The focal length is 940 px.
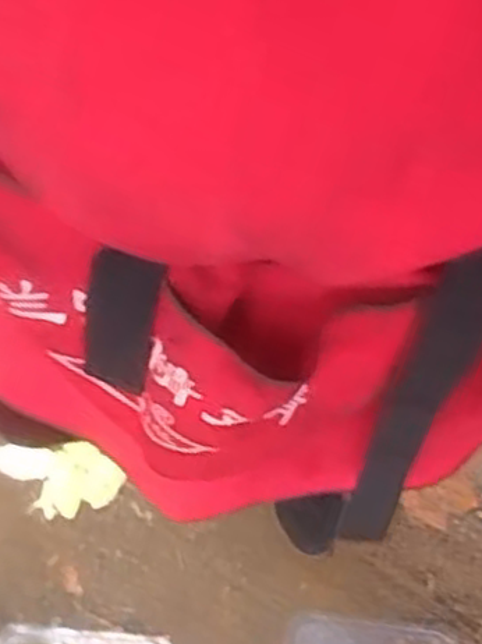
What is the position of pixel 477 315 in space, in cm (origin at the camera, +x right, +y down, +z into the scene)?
(11.0, -0.3, 43.0)

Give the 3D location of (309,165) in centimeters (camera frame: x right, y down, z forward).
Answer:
(2.0, -4.4, 26.9)

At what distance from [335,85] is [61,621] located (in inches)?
46.63

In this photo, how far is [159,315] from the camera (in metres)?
0.438

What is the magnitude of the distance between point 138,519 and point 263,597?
206 mm

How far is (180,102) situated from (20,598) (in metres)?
1.178

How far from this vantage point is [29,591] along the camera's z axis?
1.313 m

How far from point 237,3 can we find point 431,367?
28.3cm

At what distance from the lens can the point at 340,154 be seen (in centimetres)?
26.2

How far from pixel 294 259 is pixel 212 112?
0.279 ft

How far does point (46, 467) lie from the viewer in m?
1.359

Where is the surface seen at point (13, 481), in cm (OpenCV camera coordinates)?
(-32.4, 23.0, 136.5)

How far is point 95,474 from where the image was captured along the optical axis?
1.349m

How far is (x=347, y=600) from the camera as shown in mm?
1261

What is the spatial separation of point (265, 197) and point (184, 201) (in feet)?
0.108

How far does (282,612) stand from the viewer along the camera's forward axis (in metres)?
1.264

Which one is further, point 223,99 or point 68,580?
point 68,580

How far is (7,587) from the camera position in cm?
131.9

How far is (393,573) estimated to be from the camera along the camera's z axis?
127.3 cm
